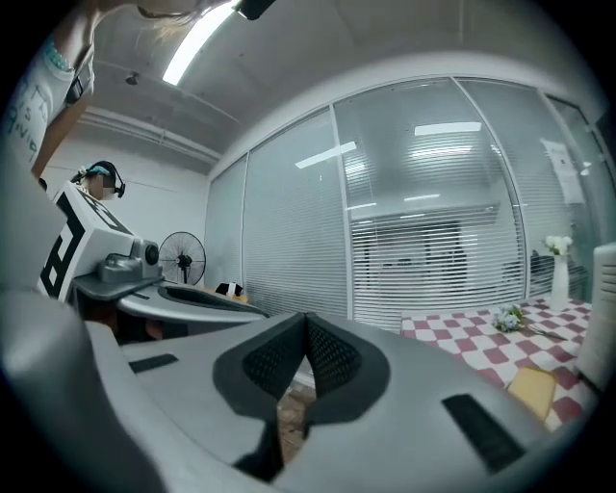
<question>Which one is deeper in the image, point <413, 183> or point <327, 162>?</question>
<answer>Point <327, 162></answer>
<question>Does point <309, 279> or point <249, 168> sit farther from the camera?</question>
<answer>Point <249, 168></answer>
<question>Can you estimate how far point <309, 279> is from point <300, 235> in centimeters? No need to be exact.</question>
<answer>32 centimetres</answer>
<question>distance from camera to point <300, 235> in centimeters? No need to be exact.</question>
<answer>103 centimetres</answer>
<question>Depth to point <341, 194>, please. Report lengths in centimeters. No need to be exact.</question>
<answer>89 centimetres</answer>
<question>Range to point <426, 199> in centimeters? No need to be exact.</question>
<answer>63 centimetres</answer>
